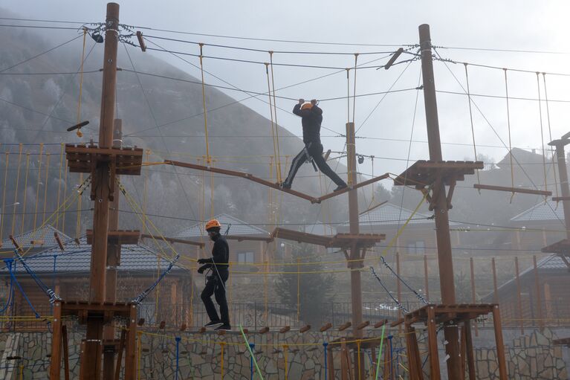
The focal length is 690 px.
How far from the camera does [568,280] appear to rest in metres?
29.4

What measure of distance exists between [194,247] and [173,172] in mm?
28237

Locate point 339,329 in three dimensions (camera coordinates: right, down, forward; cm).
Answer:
(133, 340, 1684)

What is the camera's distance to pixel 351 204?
19703mm

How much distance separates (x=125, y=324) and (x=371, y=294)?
29391 millimetres

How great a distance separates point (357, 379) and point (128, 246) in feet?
36.9

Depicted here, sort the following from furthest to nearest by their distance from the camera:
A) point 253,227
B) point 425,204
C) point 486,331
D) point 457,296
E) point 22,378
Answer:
point 425,204
point 253,227
point 457,296
point 486,331
point 22,378

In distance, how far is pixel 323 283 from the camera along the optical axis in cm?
3028

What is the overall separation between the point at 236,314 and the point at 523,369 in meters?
13.0

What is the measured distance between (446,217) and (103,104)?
276 inches

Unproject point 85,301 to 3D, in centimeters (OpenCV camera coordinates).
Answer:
(-301, 168, 1036)

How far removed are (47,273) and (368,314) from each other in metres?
13.2

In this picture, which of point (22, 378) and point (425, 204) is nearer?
point (22, 378)

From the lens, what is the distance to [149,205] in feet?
228

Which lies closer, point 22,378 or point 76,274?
point 22,378

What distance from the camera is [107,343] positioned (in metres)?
14.2

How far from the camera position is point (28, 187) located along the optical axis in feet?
220

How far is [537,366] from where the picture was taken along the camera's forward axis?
21766 mm

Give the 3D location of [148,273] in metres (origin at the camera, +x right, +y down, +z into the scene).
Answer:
(-4.91, 2.99, 24.72)

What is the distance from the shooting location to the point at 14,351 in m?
20.2

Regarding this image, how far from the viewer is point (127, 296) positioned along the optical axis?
25.0 m

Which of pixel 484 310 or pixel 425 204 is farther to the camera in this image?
pixel 425 204

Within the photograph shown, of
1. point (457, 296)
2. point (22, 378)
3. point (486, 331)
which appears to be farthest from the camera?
point (457, 296)
